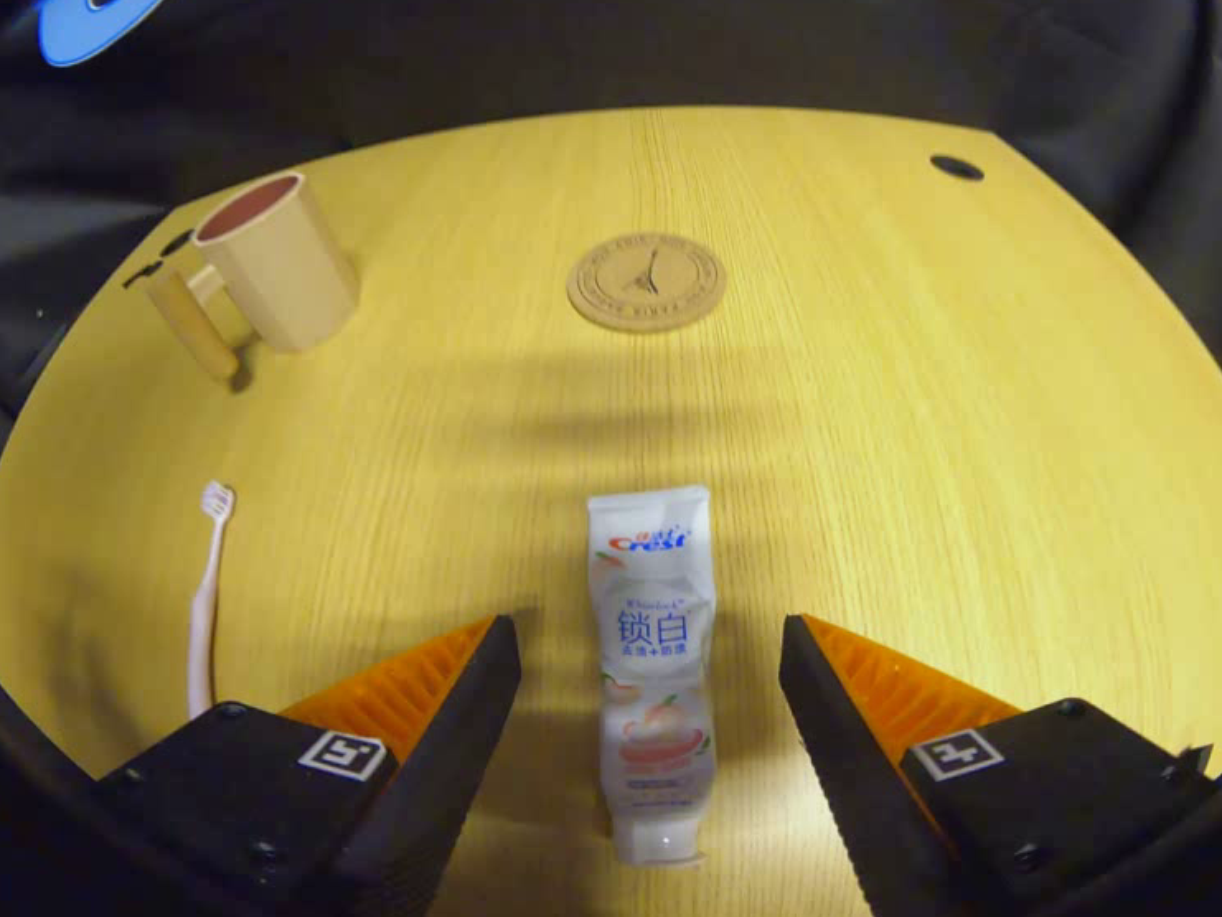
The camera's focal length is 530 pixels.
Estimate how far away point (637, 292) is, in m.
0.30
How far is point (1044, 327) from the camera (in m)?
0.28
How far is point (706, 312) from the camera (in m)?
0.29
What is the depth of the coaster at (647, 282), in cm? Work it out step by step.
Real size ≈ 9.3 cm
Edge pixels: (569, 282), (724, 282)
Size in the image = 724 - 569 = 155 px
Distance from the camera = focal length × real size / size in the image = 530 × 9.3 / 155 = 31.8 cm
